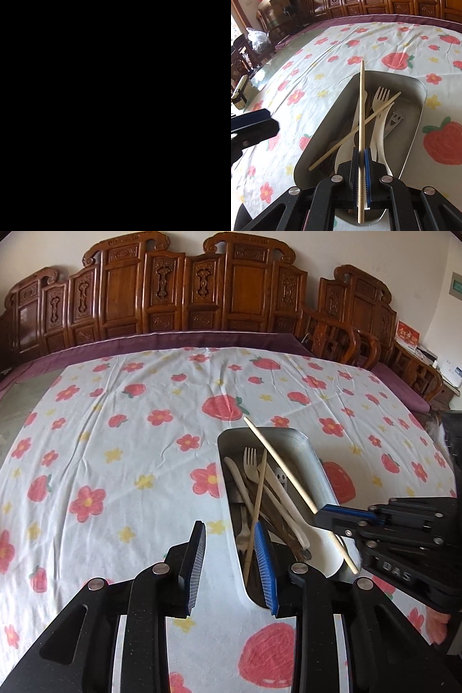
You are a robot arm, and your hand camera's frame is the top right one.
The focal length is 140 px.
- dist point (415,57) to the metal tray near (413,132): 21.1 centimeters
- farther target (the metal tray near (413,132), the white plastic fork near (380,102)): The white plastic fork
- depth reading for point (413,69): 26.7 centimeters
- point (322,88) z-depth: 32.0 centimeters
- estimated depth of point (309,112): 28.8 centimeters
- farther from lens, point (446,109) or point (415,57): Point (415,57)
